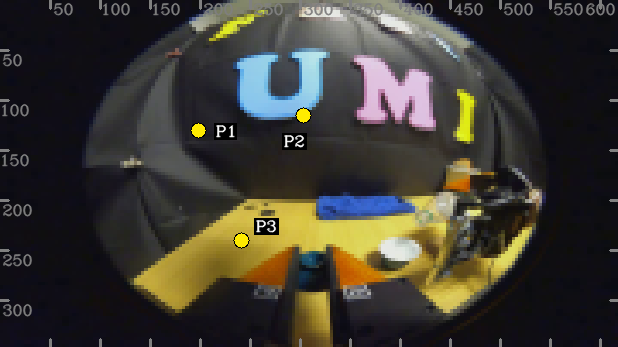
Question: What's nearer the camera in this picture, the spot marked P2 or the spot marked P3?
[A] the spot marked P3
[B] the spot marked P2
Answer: [A] the spot marked P3

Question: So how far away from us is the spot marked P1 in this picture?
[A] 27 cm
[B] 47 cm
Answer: [B] 47 cm

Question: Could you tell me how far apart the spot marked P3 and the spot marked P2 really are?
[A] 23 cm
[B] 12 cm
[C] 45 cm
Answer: [C] 45 cm

